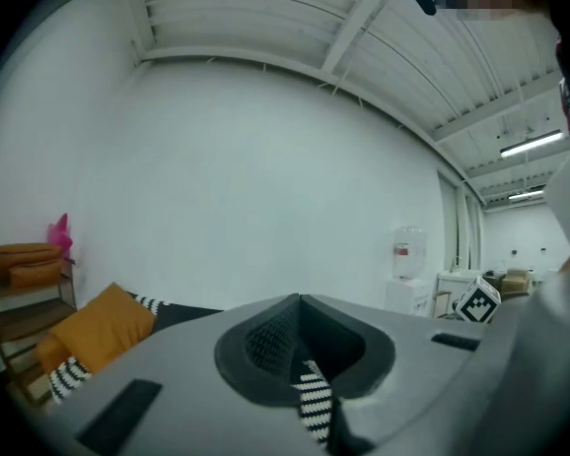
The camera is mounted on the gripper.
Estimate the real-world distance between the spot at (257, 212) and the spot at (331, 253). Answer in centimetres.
~58.1 centimetres.
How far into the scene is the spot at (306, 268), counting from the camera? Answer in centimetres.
~96.0 centimetres.
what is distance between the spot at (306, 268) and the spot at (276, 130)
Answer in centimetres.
~102.1 centimetres.
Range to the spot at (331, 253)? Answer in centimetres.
~101.0 centimetres.
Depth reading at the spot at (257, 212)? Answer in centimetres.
~92.0 centimetres.
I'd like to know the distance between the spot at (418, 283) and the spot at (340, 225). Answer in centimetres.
~83.8 centimetres.
